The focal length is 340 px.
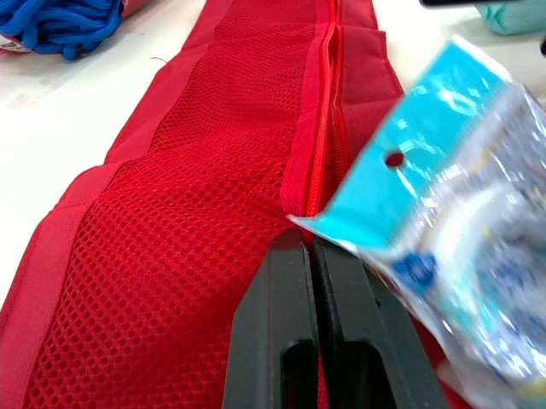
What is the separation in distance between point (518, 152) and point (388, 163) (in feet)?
0.115

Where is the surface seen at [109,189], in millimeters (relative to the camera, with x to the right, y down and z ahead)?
(-74, -8, 149)

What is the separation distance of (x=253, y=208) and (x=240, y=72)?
14.2 centimetres

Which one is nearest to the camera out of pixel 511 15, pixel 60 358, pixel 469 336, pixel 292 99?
pixel 469 336

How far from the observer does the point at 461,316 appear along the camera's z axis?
0.253 feet

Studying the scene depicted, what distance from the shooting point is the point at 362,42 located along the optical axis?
23.5cm

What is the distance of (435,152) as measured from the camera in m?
0.093

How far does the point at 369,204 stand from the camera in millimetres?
92

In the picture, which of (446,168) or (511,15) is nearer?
(446,168)

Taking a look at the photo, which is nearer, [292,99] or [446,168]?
[446,168]

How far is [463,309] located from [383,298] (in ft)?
0.081

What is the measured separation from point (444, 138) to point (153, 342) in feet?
0.342

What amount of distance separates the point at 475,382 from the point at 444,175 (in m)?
0.052

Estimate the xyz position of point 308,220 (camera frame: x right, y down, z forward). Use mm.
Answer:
(9, 4, 95)

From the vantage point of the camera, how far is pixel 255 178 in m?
0.121

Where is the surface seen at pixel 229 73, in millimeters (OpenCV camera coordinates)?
(-31, -90, 225)

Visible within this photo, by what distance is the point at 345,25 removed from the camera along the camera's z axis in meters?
0.246

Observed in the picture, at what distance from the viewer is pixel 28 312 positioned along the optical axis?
4.93 inches

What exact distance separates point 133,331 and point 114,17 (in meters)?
0.337

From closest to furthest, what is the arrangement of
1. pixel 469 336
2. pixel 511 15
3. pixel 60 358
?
pixel 469 336, pixel 60 358, pixel 511 15

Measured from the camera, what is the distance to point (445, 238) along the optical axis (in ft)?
0.272

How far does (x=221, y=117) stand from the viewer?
0.190m

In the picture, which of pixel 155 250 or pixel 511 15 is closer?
pixel 155 250
